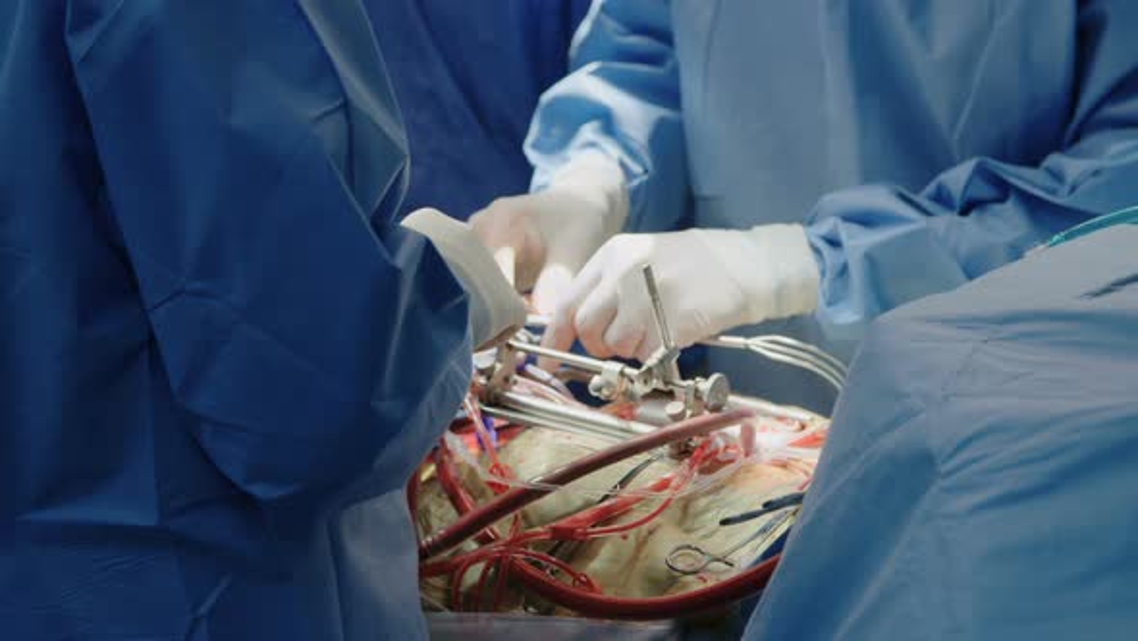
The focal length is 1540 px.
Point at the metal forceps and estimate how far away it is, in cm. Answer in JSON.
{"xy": [704, 558], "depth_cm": 90.2}
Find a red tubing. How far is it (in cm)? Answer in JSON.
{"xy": [569, 475], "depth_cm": 91.1}
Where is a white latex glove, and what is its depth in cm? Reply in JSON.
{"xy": [685, 288], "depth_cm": 117.7}
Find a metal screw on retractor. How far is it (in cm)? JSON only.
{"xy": [662, 325], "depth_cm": 101.0}
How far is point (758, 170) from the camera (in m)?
1.363
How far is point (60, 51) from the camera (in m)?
0.686
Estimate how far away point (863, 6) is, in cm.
121.8
